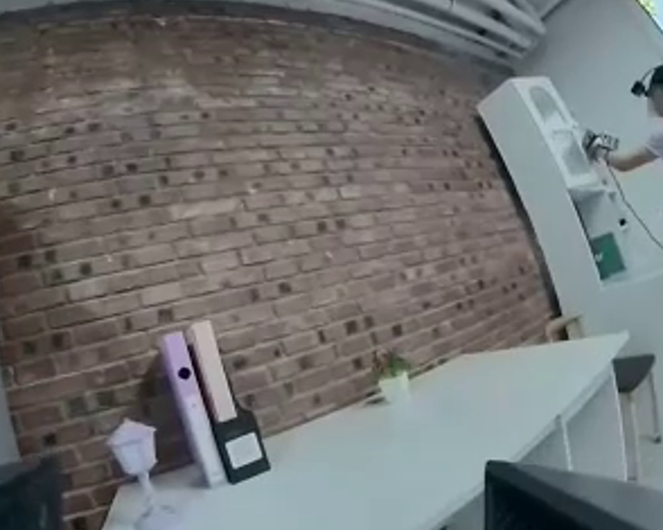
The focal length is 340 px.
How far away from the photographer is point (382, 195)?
1.390m

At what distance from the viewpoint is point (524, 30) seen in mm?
2316

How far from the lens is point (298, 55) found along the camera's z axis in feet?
4.837

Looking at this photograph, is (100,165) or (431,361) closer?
(100,165)

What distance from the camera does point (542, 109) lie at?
1704mm

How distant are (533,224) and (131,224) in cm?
193.3

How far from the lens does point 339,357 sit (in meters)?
1.058

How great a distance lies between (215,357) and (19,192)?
31.33 inches

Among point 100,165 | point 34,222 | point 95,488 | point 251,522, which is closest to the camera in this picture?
point 251,522

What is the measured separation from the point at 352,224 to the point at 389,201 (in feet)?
0.751

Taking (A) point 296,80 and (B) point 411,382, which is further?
(A) point 296,80

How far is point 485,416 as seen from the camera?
63.8cm

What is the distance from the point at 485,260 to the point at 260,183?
1.097 meters

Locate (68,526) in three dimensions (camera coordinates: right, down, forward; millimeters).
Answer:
(-632, 652, 535)

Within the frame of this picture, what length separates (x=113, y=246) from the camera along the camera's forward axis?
32.76 inches

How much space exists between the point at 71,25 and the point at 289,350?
60.64 inches

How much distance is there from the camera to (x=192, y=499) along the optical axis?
51.9 cm

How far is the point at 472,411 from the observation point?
68.7 centimetres

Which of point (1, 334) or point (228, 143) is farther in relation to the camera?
point (228, 143)

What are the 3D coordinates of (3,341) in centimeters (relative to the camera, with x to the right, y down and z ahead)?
(-82.9, 17.9, 60.5)

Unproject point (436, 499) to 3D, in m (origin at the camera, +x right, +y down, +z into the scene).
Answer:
(0.153, 0.306, 0.395)

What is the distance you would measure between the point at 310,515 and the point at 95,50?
5.200 feet

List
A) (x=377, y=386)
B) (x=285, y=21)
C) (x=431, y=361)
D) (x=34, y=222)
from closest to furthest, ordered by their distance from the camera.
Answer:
(x=34, y=222)
(x=377, y=386)
(x=431, y=361)
(x=285, y=21)
